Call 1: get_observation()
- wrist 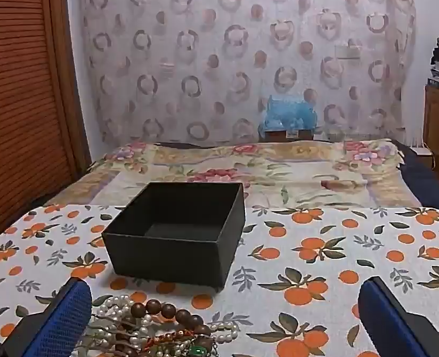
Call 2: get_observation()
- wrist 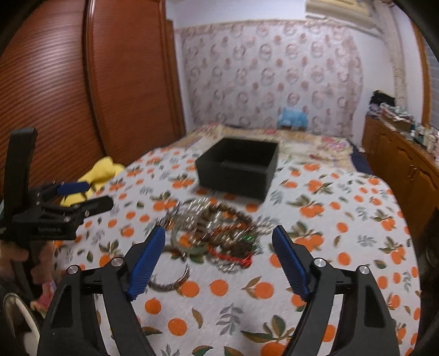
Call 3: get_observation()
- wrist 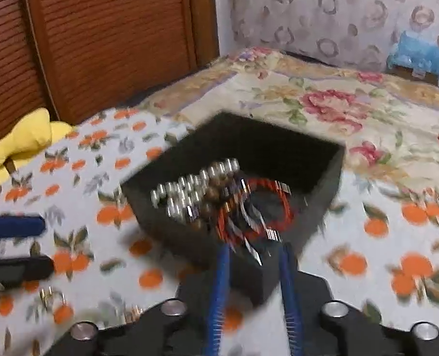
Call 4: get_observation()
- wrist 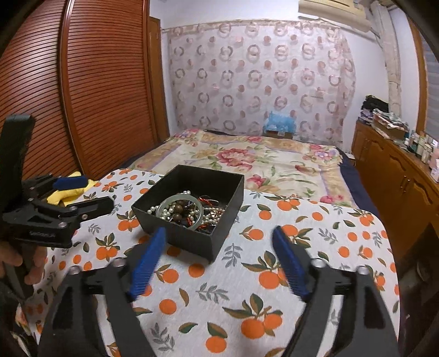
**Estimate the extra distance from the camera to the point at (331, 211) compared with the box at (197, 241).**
6.6cm

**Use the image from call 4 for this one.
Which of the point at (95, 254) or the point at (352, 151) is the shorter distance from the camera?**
the point at (95, 254)

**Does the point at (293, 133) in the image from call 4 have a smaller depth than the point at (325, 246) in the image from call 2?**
no

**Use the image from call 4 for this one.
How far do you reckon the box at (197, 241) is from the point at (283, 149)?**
114.2cm

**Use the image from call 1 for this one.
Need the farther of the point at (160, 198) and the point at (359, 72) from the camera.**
the point at (359, 72)

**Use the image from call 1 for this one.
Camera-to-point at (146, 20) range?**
204.7cm

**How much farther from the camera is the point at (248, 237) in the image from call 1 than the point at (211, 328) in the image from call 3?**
31.9cm

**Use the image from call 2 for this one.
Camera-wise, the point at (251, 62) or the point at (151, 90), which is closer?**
the point at (151, 90)

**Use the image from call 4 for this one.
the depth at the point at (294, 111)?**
170.1cm

